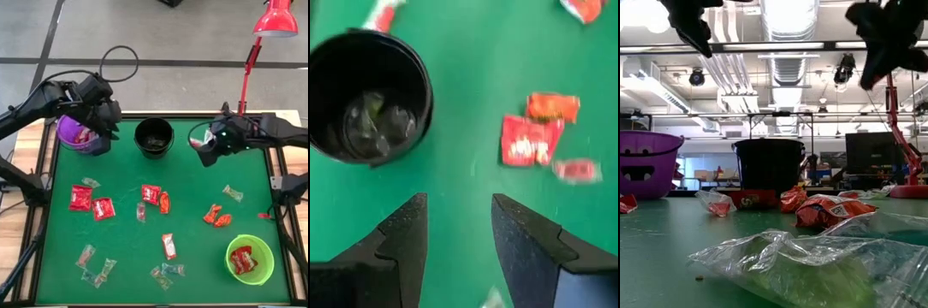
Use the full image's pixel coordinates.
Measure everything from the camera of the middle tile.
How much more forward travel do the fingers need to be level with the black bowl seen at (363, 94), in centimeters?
~29.6 cm
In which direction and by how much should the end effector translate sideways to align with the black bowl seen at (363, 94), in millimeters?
Left by 112 mm
